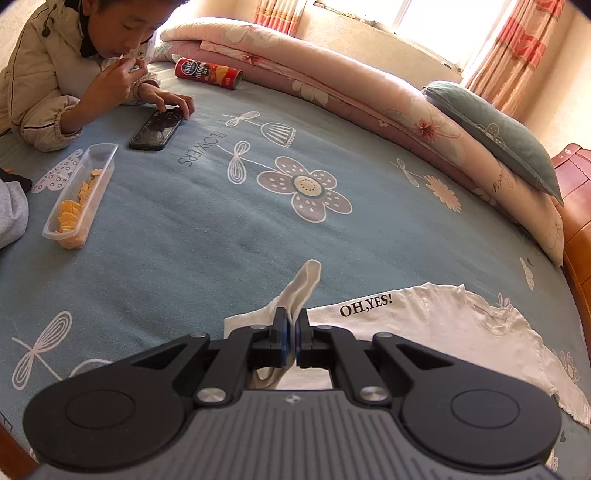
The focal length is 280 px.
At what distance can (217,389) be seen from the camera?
0.201ft

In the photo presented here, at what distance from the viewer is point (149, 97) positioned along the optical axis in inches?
19.02

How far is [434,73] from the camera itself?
175.1 centimetres

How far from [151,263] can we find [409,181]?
0.640 meters

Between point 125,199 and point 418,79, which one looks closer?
point 125,199

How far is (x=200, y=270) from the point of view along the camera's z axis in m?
0.325

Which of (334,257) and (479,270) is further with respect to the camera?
(479,270)

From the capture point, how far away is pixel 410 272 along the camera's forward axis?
0.443m

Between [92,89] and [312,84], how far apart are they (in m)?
0.674

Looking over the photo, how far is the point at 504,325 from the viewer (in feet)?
1.438

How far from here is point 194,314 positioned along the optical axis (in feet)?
0.946

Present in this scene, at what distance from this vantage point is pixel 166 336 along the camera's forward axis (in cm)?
26.2

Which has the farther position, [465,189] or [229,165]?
[465,189]

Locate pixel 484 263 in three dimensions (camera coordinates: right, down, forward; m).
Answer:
(0.475, 0.036, 0.562)

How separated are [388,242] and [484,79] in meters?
2.211

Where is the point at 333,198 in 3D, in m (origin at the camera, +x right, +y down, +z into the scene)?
(0.076, -0.093, 0.499)

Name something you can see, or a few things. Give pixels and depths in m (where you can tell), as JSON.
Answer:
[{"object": "phone", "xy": [156, 129], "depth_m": 0.467}, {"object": "red chip can", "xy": [208, 73], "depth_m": 0.668}, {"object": "child", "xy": [74, 55]}]

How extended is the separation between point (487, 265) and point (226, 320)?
24.79 inches
